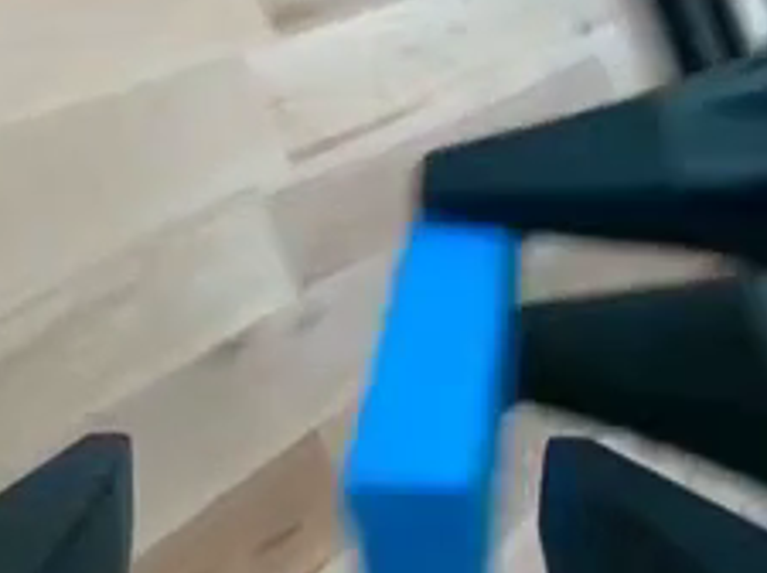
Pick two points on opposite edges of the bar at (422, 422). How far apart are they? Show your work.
True size ~ 1.8 cm
Edges: (360, 415), (499, 431)
Size in the image = sqrt((499 - 360)**2 + (431 - 415)**2) = 140 px
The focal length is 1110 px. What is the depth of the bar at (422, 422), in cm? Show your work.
Distance from the camera = focal length * true size / size in the image = 1110 * 1.8 / 140 = 14.3 cm
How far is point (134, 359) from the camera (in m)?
0.354
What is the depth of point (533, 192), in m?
0.158
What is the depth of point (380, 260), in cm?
44.6
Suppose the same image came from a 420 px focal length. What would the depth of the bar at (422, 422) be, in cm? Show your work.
Distance from the camera = focal length * true size / size in the image = 420 * 1.8 / 140 = 5.4 cm
